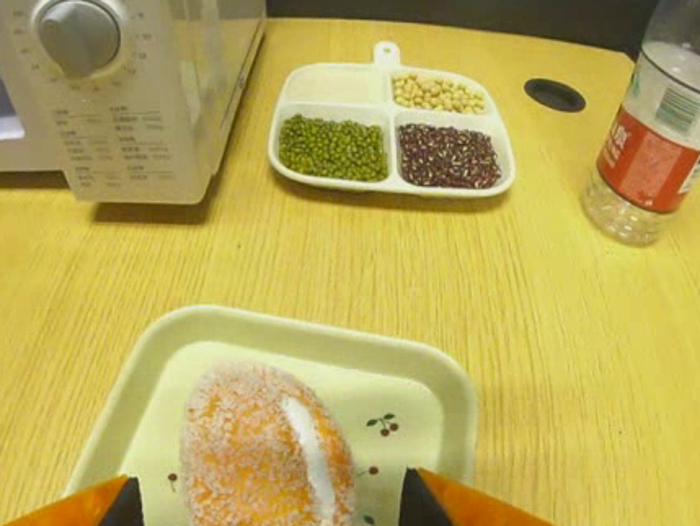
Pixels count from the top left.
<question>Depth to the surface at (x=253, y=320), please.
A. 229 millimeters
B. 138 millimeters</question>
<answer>A</answer>
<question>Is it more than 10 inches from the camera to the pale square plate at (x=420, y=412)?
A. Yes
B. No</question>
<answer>B</answer>
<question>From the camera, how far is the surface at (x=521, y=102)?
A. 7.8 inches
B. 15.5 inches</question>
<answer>B</answer>
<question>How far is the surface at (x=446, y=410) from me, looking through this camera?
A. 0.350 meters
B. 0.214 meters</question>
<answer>B</answer>
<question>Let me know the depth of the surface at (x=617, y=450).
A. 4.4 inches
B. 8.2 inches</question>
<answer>B</answer>
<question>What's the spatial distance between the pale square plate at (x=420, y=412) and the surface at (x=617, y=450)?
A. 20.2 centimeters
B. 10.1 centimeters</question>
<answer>B</answer>
